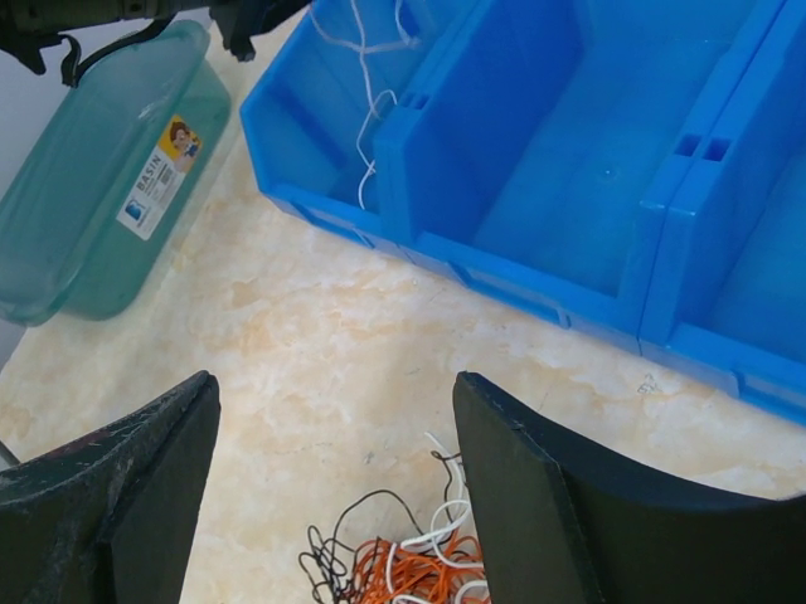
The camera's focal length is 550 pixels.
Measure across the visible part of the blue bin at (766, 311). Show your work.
Physical size ~ 15.3 cm
Edge pixels: (764, 44), (764, 407)
Size in the image = 407 - 44 = 363 px
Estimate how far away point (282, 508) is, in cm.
37.5
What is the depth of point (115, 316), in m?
0.572
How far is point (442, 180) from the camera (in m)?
0.338
